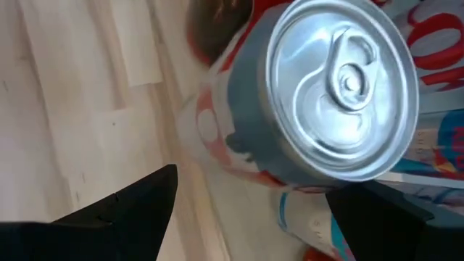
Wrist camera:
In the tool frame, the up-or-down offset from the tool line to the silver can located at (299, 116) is 3.7cm up.
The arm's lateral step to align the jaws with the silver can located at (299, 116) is 0.8cm to the right.
